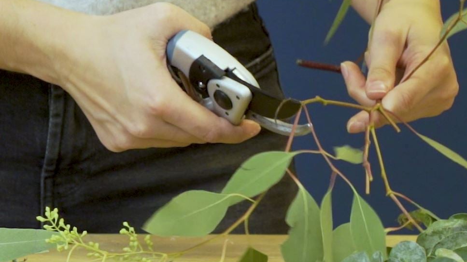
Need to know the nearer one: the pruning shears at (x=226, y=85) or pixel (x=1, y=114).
the pruning shears at (x=226, y=85)
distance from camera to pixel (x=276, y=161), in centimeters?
60.6 centimeters
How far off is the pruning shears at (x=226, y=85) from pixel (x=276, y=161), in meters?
0.103 meters
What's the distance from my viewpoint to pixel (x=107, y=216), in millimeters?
899 millimeters
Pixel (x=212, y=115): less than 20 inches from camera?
no
